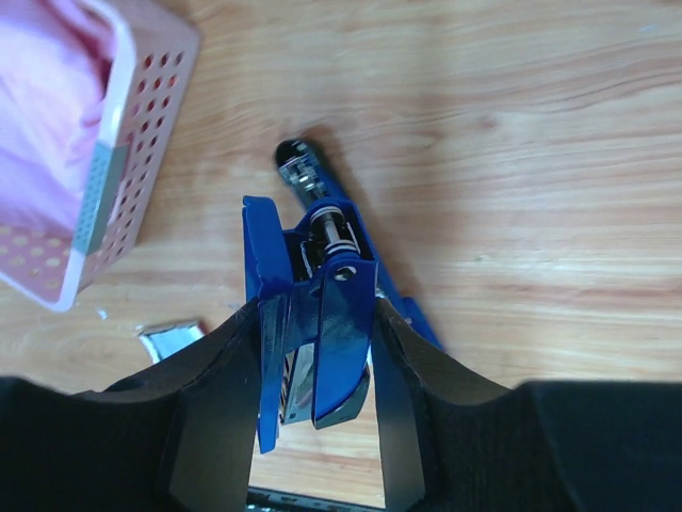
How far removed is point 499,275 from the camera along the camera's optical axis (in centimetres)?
28.1

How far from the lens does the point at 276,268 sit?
13.5 centimetres

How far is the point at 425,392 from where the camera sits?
68 mm

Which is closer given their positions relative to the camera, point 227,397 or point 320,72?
point 227,397

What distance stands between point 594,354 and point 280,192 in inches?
9.76

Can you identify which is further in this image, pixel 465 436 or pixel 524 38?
pixel 524 38

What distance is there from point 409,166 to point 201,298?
0.214 metres

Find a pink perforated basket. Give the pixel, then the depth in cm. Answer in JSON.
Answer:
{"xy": [128, 181], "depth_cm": 27.7}

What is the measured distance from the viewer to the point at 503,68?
22.8cm

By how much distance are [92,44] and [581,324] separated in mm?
339

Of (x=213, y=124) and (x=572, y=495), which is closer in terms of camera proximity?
(x=572, y=495)

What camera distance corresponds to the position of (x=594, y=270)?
0.858 ft

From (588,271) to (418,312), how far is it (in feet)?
0.374

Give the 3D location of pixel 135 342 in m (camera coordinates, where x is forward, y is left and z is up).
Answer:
(0.413, 0.202, -0.090)

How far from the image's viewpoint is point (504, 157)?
248 millimetres

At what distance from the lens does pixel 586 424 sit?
31 millimetres

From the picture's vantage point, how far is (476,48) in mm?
227

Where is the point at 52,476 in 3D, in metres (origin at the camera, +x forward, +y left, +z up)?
(0.037, 0.026, -0.020)
